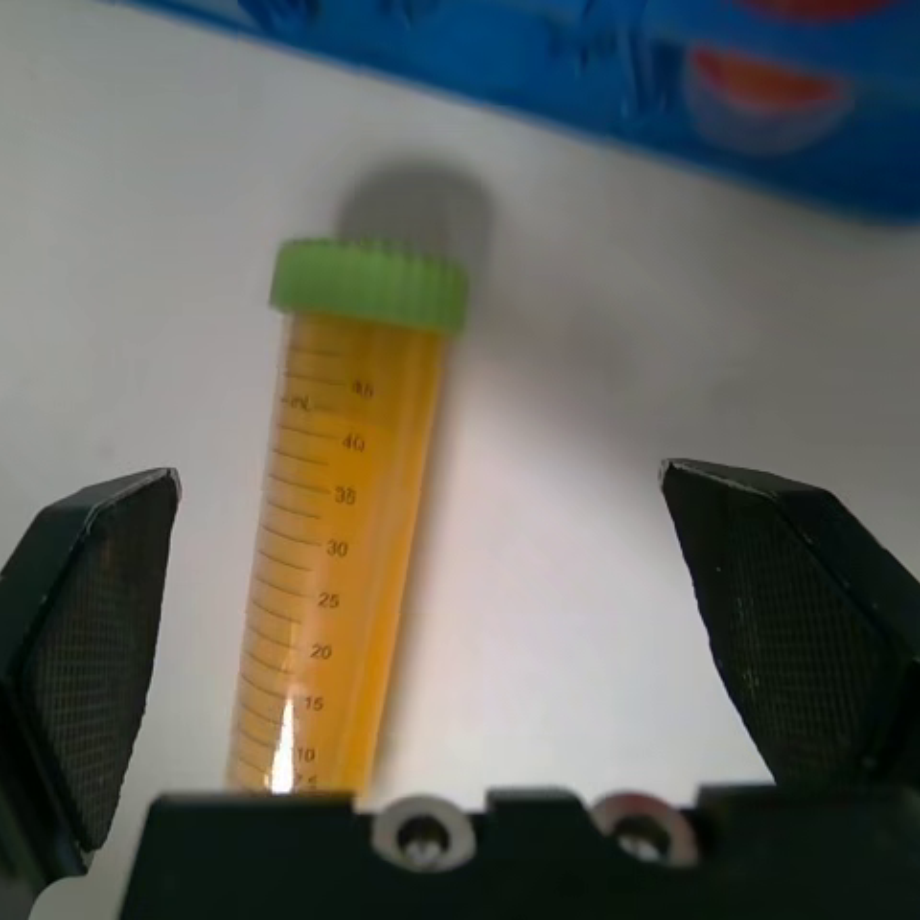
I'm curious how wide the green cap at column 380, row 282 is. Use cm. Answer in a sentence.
From the image, the width of the green cap at column 380, row 282 is estimated at 1.2 centimetres.
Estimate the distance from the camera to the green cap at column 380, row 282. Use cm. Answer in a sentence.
The camera sees the green cap at column 380, row 282 at a depth of 12.5 centimetres.
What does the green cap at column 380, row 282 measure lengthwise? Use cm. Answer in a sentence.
The true length of the green cap at column 380, row 282, not its pixel size, is 3.4 centimetres.
